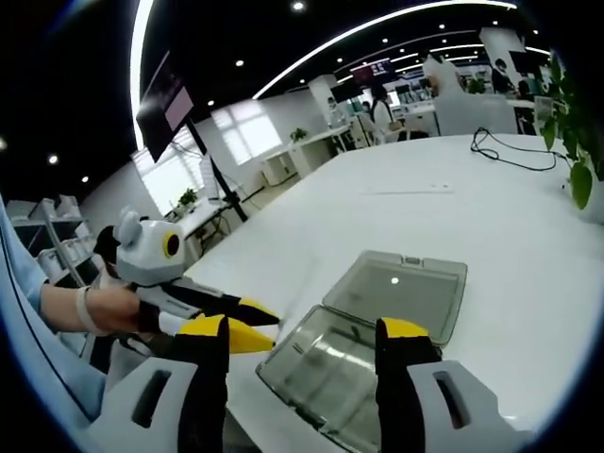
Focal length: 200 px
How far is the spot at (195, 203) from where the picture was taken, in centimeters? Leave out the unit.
294.1
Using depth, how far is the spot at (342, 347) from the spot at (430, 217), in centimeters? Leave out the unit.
28.9
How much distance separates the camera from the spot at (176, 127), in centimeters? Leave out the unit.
64.7
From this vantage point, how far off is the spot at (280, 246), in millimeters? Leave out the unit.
504
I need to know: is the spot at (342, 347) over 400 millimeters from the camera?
no
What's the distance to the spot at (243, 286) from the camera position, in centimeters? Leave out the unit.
42.0
